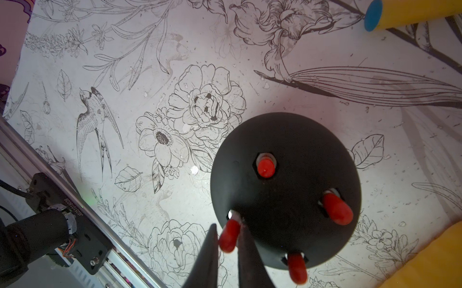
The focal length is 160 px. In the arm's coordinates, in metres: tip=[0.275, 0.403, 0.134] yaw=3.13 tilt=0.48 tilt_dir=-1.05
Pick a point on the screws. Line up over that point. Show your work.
Screws: at (231, 214)
Going straight down, the gripper lands at: (227, 233)
Gap right in the picture: about 0.001 m
Gap up in the picture: about 0.007 m
Picture right, in the arm's axes = (cos(yaw), sin(yaw)) = (cos(3.13), sin(3.13)) = (-1.000, 0.012)
Picture up, in the arm's axes = (-sin(yaw), cos(yaw)) = (-0.012, -1.000)
Move = gap right * picture right + gap up * picture up = 0.001 * (-1.000, 0.012) + 0.007 * (-0.012, -1.000) = (-0.001, -0.007) m
New position = tip + move = (0.275, 0.403) + (-0.001, -0.007) = (0.274, 0.396) m
Length of the move = sqrt((-0.001)^2 + (-0.007)^2) = 0.007 m
Lined up before the move (within 0.02 m)? 0.007 < 0.02, so yes
